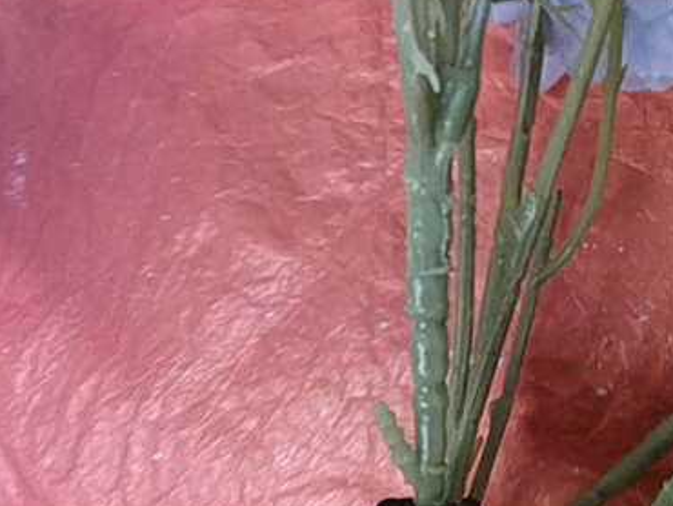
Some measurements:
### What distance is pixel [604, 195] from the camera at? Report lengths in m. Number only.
0.114

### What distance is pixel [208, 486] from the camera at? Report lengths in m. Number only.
0.155

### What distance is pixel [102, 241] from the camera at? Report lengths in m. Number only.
0.177

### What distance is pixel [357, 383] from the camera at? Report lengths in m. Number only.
0.136

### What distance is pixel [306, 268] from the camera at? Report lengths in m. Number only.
0.144

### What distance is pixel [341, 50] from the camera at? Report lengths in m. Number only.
0.143

